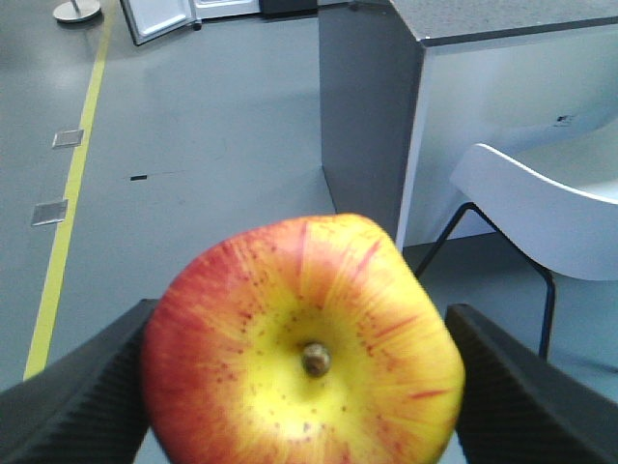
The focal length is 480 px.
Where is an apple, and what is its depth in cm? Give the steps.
Position in the image: (296, 347)
Edge pixels: (144, 338), (450, 338)
Apparent size = 450 - 144 = 306 px
Actual size ~ 6.3 cm
Distance from the camera = focal length * actual size / apparent size = 480 * 6.3 / 306 = 9.9 cm
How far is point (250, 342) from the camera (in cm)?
9.7
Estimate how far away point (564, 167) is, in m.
1.226
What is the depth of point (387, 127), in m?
0.949
